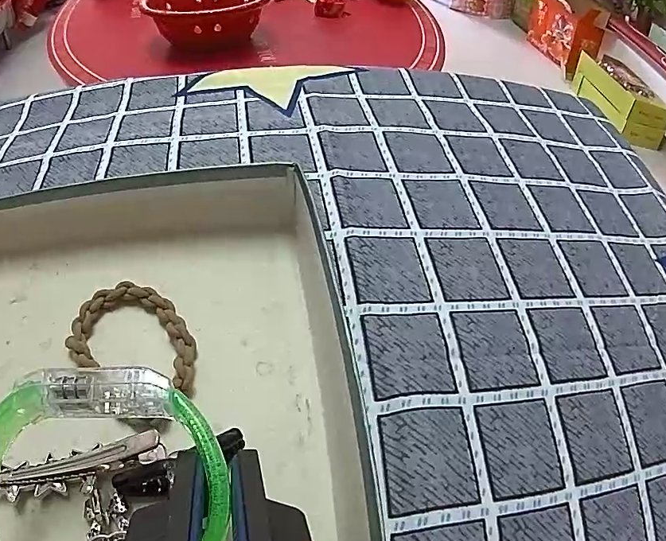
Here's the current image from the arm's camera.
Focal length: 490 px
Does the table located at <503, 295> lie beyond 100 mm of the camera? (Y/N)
Y

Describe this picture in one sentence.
A gripper holds a green and clear ring-shaped band over a shallow cream box containing a braided brown loop and some hair clips, on a checked cloth with a round red surface behind it.

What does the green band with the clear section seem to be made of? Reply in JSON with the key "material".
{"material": "plastic"}

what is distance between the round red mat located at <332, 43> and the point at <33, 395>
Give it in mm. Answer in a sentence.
The distance separating the round red mat located at <332, 43> and the point at <33, 395> is roughly 656 mm.

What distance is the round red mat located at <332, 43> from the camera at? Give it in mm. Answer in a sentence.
In camera coordinates, the round red mat located at <332, 43> has a depth of 651 mm.

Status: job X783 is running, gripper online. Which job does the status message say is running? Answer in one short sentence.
The running job is X783.

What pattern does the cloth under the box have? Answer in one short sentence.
It has a grid of dark grey squares separated by white lines.

